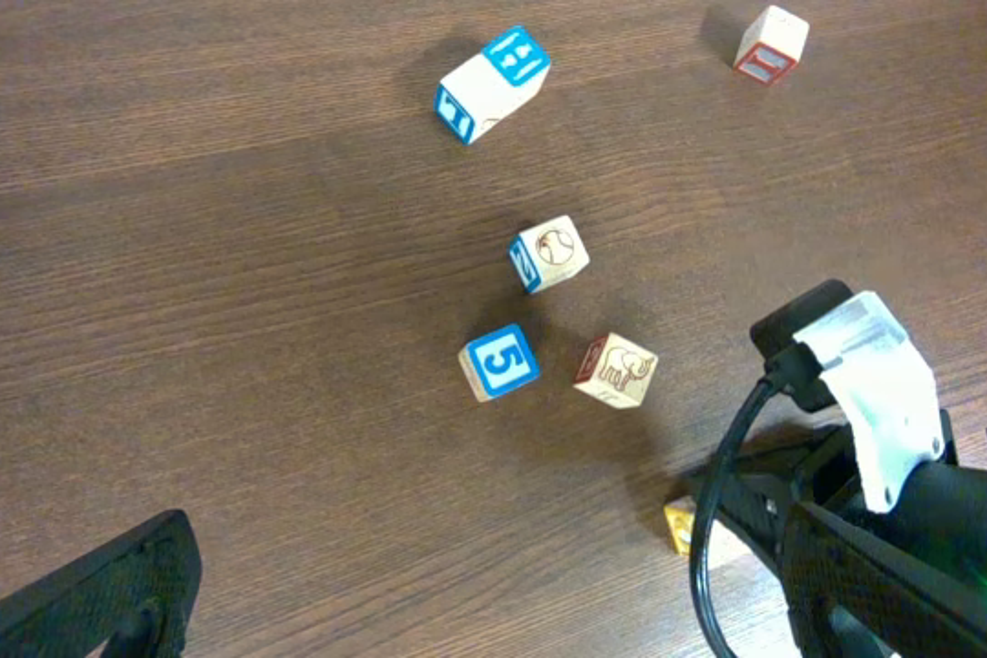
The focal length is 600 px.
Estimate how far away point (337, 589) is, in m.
0.295
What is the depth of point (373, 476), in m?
0.310
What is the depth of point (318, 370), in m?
0.315
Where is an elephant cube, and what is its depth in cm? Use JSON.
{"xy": [620, 364], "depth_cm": 31.5}
